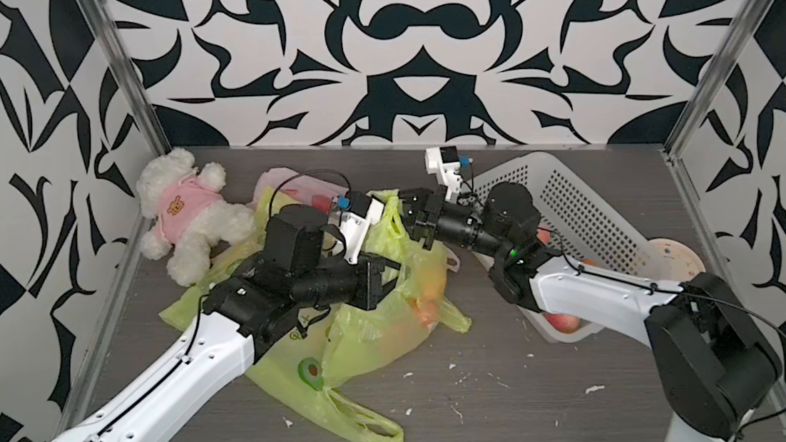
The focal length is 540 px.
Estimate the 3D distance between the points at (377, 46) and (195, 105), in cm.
42.3
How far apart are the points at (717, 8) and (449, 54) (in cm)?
50.3
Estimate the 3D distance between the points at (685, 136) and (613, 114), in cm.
17.7
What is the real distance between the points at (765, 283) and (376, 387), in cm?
71.9
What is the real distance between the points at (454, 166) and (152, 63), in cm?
69.2
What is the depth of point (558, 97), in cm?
117.6
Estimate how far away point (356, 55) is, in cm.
108.9
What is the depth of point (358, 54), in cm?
108.9
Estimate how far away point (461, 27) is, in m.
1.043
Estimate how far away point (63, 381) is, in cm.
89.7
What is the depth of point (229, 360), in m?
0.516
